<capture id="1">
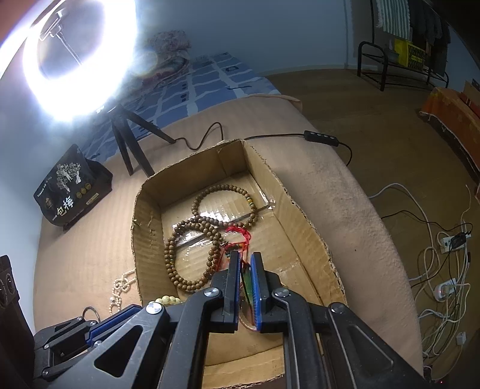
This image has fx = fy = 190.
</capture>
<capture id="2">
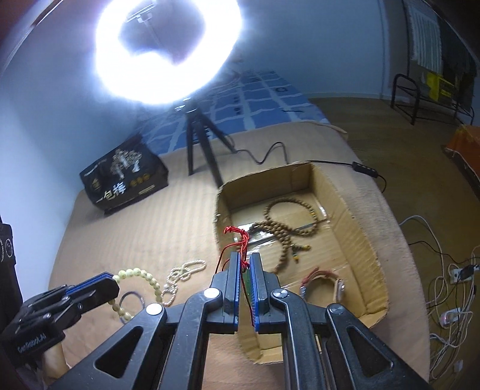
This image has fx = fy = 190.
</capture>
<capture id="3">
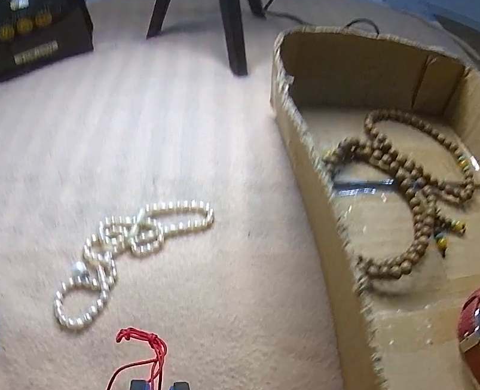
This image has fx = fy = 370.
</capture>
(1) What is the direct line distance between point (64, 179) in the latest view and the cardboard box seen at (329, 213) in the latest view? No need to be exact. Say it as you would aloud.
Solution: One hundred seventy-four millimetres.
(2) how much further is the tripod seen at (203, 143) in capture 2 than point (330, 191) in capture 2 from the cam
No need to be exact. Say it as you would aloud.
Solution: Ninety millimetres.
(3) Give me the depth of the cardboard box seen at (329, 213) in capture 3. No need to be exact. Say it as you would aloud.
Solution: One hundred forty-nine millimetres.
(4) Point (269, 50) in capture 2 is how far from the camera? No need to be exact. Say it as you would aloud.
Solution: One thousand sixty-nine millimetres.
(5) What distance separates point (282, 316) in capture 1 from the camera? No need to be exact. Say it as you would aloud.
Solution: Sixty-nine millimetres.
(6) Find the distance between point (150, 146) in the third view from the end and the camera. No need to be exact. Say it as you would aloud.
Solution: Four hundred fifteen millimetres.
